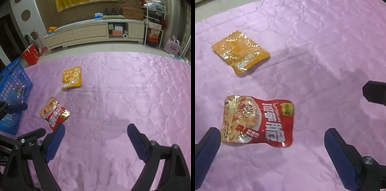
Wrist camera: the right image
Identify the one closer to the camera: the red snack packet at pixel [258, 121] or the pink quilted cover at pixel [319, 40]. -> Comparing the red snack packet at pixel [258, 121] with the pink quilted cover at pixel [319, 40], the nearer to the camera is the red snack packet.
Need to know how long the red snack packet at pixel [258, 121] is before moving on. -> The overall length of the red snack packet at pixel [258, 121] works out to 8.5 cm.
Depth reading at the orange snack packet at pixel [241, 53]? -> The picture puts the orange snack packet at pixel [241, 53] at a depth of 22.7 cm.
